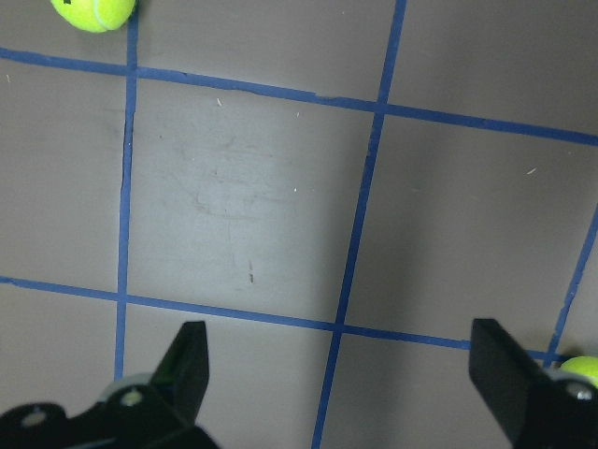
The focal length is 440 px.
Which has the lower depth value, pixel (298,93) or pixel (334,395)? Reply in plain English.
Pixel (298,93) is nearer.
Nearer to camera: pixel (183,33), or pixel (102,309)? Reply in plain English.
Closer: pixel (183,33)
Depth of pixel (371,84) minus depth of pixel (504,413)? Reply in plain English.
By about 0.295m.
